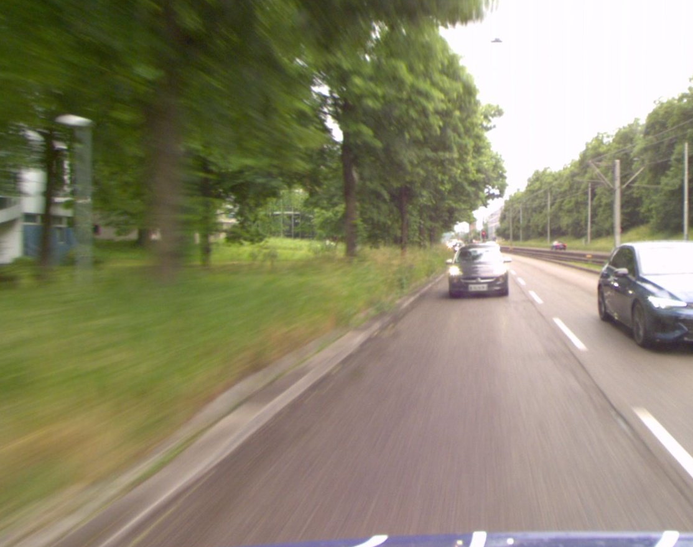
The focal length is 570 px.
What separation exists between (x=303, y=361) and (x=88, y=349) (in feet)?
9.84

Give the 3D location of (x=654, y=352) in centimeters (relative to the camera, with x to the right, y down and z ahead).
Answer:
(430, 112, 717)

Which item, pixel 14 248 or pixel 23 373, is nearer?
pixel 23 373

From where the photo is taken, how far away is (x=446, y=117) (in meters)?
17.8

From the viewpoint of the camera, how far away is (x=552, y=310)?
12058mm

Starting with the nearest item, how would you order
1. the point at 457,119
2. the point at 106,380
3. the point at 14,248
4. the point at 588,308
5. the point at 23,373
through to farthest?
1. the point at 106,380
2. the point at 23,373
3. the point at 588,308
4. the point at 457,119
5. the point at 14,248

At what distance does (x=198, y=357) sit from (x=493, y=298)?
10733 millimetres

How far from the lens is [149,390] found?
5229 millimetres

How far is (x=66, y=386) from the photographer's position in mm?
4735

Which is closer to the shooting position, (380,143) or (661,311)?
(661,311)

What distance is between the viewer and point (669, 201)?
54513 mm

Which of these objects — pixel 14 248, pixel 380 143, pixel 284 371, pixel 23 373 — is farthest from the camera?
pixel 14 248

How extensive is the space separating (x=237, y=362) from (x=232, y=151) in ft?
11.7

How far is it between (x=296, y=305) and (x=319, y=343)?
650 millimetres

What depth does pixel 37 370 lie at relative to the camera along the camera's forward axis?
491cm

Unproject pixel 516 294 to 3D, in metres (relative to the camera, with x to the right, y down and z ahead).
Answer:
(4.94, 0.64, 15.60)

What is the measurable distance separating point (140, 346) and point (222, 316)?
1167 mm

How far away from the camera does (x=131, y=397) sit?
4.80 metres

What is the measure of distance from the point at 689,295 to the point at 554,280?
40.9 ft

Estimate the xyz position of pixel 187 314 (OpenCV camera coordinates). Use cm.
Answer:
(-150, 41, 635)

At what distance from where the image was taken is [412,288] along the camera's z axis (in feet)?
58.0

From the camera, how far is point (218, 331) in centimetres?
608

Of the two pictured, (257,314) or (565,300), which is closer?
(257,314)
